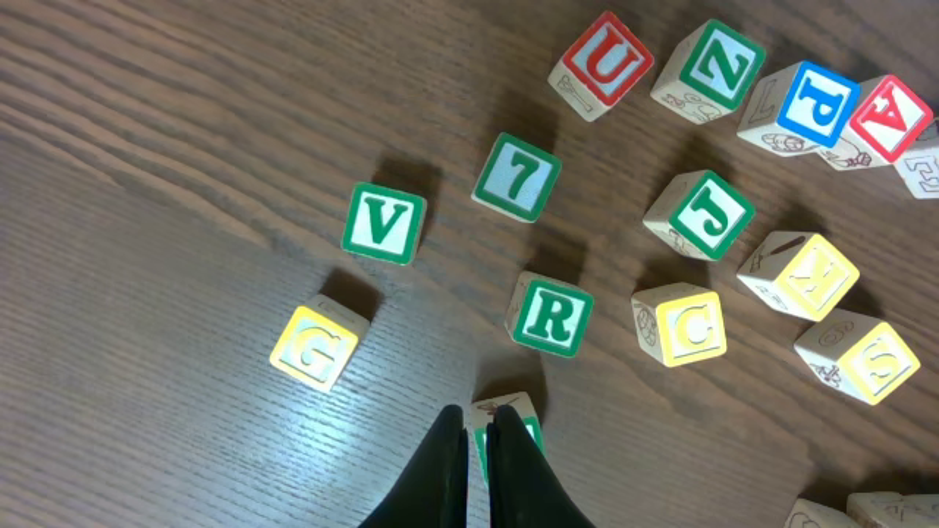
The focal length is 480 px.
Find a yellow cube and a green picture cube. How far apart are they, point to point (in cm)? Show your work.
Yellow cube: at (324, 332), depth: about 20.5 cm
Green picture cube: at (523, 169), depth: about 20.2 cm
Offset across the image: about 10.9 cm
Depth offset = 20.5 - 20.2 = 0.3 cm
Distance = sqrt(offset across the image^2 + depth offset^2) = sqrt(10.9^2 + 0.3^2) = 10.9 cm
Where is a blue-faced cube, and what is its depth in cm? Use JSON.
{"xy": [803, 101], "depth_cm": 20.4}
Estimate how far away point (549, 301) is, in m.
0.21
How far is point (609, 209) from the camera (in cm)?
23.6
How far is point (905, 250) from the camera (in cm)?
24.4
